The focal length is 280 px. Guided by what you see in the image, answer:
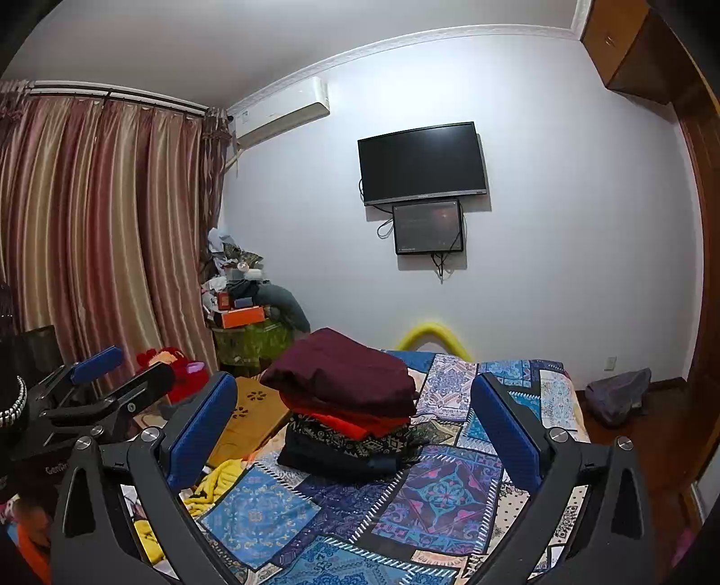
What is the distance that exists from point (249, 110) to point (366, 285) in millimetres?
1675

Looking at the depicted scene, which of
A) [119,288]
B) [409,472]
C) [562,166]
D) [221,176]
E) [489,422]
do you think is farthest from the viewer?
[221,176]

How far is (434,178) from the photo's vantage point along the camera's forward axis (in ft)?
4.596

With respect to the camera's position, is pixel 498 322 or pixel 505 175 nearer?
pixel 505 175

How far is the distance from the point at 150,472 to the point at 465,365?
94.3 cm

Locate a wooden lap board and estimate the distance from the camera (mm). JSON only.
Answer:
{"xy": [251, 414], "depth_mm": 897}

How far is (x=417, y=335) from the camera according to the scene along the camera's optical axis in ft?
5.485

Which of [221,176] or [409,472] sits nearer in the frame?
[409,472]

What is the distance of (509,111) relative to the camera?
116.4 cm

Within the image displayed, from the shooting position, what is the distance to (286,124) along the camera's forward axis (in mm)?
1740

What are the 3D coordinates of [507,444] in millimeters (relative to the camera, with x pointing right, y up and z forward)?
(59, -56, 83)

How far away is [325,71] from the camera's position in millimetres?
1560

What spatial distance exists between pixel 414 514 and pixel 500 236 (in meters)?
1.426

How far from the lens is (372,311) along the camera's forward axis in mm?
1793

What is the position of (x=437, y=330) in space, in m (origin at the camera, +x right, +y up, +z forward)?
(0.517, -0.198, 1.608)

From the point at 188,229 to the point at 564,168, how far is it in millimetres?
2534

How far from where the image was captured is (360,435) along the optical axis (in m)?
0.449

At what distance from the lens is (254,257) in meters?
2.023
